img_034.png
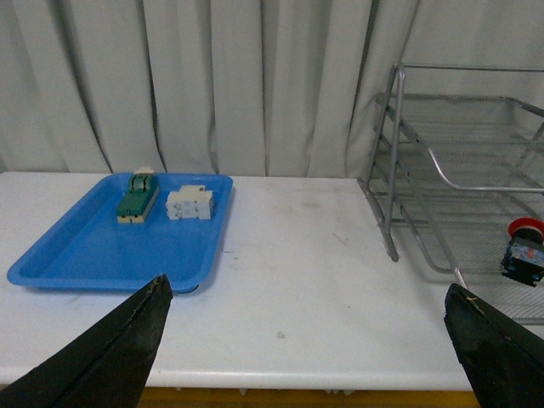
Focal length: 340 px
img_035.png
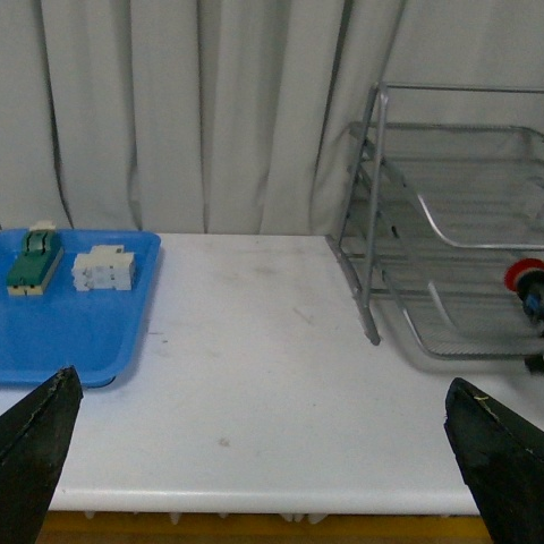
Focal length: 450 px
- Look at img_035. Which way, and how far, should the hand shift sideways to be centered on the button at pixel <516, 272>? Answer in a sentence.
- The off-center distance of the button at pixel <516, 272> from the gripper centerline is 29.1 centimetres right.
